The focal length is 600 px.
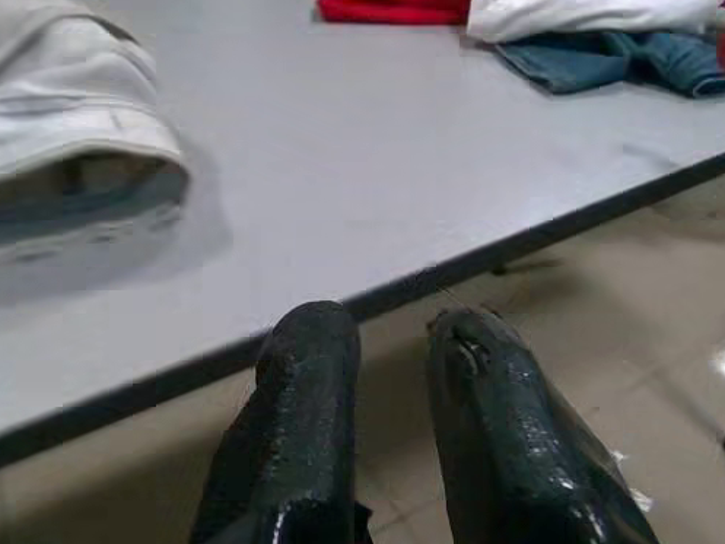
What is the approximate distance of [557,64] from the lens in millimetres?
415

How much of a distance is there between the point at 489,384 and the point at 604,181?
0.26 meters

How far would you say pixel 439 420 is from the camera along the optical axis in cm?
8.5

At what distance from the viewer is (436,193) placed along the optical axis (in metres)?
0.30

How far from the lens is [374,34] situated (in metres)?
0.52

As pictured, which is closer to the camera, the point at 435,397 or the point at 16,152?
the point at 435,397

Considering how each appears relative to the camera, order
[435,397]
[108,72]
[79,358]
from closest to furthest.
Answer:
1. [435,397]
2. [79,358]
3. [108,72]

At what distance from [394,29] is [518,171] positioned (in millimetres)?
275

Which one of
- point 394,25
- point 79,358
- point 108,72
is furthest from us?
point 394,25

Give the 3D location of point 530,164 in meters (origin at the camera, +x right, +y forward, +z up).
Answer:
(0.090, 0.322, 0.058)

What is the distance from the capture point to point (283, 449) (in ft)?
0.20

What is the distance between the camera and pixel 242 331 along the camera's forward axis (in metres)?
0.22

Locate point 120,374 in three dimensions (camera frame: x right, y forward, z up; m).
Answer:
(-0.083, 0.198, -0.035)

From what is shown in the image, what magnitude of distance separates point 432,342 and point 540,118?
312mm

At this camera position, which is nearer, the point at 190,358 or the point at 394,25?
the point at 190,358

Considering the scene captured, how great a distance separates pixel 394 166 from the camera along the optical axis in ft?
1.05

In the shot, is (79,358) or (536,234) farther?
(536,234)

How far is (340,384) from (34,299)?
0.655 feet

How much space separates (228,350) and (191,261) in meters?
0.06

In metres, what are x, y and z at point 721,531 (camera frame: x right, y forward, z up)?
(0.542, 0.886, -0.392)

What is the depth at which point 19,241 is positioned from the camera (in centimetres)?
24.8

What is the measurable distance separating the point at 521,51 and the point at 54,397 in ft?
1.30

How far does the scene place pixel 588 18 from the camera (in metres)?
0.43
